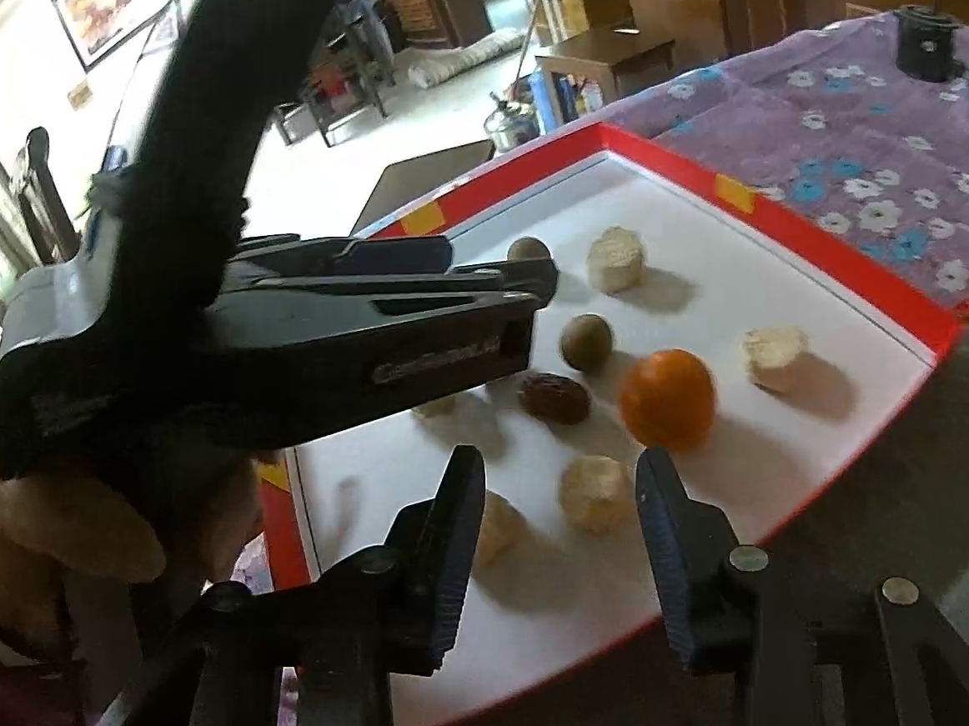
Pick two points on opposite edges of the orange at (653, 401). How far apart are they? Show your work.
Real span ~ 3.4 cm
Edge pixels: (616, 401), (716, 401)
Apparent span = 716 - 616 = 100 px
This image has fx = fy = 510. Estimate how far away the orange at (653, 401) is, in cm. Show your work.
Distance from the camera = focal length * real span / apparent span = 510 * 3.4 / 100 = 17.3 cm
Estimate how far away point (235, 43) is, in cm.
6.3
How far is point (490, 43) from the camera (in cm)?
309.9
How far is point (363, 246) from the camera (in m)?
0.183
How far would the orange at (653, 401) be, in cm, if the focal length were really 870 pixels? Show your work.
Distance from the camera = focal length * real span / apparent span = 870 * 3.4 / 100 = 29.6 cm
